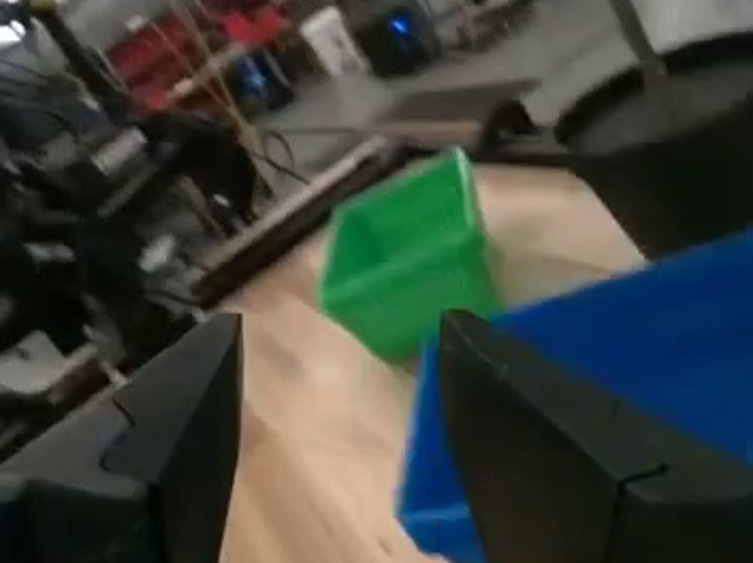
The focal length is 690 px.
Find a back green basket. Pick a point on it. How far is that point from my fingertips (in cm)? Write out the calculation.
Where the fingertips would meet: at (344, 339), depth ≈ 10.9 cm
Back green basket: at (408, 271), depth ≈ 43.1 cm
Ahead = object depth − fingertip depth = 43.1 − 10.9 = 32.2 cm
Right of the fingertips ≈ 7.1 cm
Down from the fingertips ≈ 1.3 cm
Distance = √(ahead² + right² + down²) = √(32.2² + 7.1² + 1.3²) = 33.0 cm
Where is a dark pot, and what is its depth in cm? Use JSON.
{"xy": [692, 165], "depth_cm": 32.8}
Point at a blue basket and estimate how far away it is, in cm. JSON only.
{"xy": [711, 335], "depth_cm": 29.5}
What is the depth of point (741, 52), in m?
0.37
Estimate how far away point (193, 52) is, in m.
4.24
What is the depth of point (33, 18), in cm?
156.3
